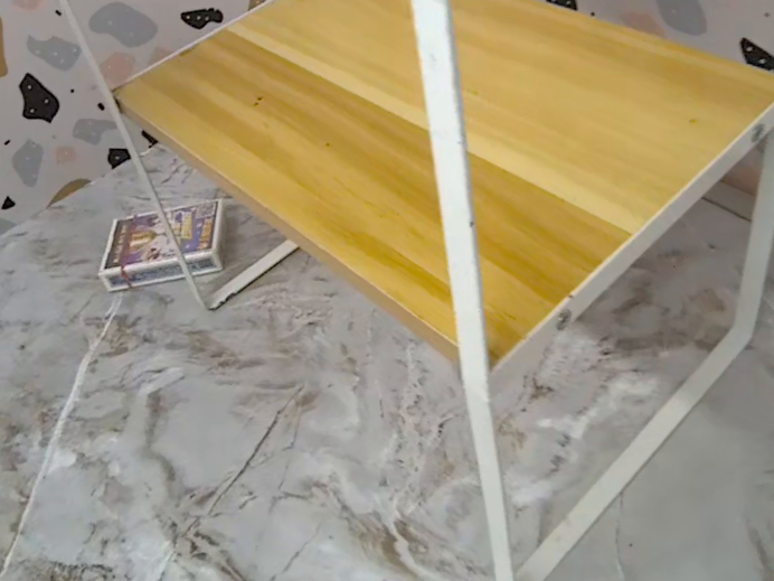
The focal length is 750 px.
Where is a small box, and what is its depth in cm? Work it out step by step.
Position in the image: (140, 245)
Edge pixels: (103, 256), (220, 234)
Size in pixels = sqrt((220 - 103)^2 + (256 - 234)^2) = 119 px
Real size: about 9.1 cm
Distance = focal length * real size / size in pixels = 750 * 9.1 / 119 = 57.4 cm
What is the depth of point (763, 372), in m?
0.420
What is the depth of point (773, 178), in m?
0.361
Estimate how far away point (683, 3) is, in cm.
51.1
